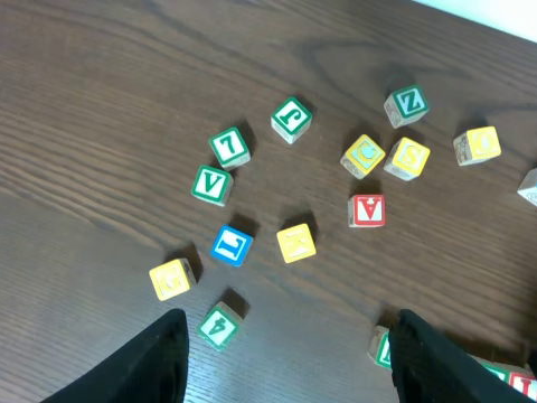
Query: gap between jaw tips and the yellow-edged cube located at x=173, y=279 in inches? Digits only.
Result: 10.3
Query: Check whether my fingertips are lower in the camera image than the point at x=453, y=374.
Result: no
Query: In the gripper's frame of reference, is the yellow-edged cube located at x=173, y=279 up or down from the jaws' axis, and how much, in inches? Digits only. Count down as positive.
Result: 5.4
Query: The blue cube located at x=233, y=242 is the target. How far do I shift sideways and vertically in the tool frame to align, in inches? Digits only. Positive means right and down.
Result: -1.9, 4.4
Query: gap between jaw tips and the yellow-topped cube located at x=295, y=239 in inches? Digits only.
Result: 9.6
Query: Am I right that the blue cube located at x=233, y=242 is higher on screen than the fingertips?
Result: yes
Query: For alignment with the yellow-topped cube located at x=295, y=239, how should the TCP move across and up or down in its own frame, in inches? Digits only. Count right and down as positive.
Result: 0.3, 4.3
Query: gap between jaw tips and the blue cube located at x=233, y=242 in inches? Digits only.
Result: 9.8
